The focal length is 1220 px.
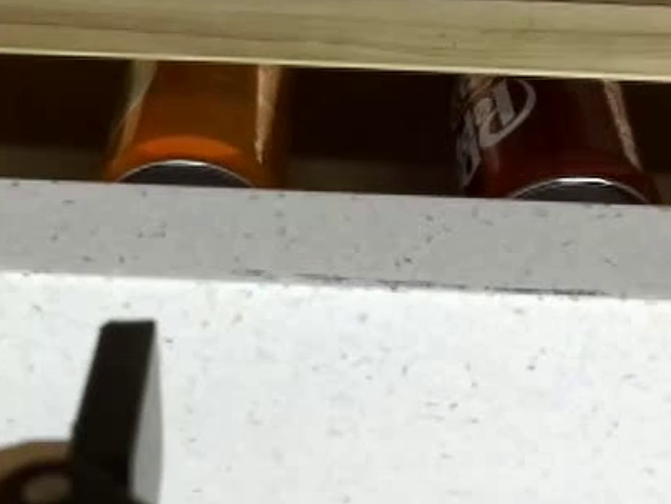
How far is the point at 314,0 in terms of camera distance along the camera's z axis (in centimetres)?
29.5

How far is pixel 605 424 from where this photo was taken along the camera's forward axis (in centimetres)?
32.8

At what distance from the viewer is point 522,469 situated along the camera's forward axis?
0.340 metres

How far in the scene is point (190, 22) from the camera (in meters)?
0.299

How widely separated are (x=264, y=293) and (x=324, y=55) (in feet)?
0.203

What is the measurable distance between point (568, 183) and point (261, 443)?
111 mm

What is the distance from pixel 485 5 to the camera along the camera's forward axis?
0.295 m

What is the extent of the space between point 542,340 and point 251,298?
73 mm

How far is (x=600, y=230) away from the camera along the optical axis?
0.318 m

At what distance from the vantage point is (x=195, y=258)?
0.302m

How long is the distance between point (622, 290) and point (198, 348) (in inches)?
4.18

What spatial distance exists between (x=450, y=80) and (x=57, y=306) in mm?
188

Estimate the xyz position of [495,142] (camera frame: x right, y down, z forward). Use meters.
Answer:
(0.046, -0.032, 0.358)

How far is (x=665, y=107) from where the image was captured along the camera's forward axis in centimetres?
44.2

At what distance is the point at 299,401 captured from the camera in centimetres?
32.3

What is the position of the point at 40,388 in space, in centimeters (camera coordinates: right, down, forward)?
(-7.9, 3.6, 32.0)

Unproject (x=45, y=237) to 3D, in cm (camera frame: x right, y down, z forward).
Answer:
(-7.4, -0.4, 30.4)
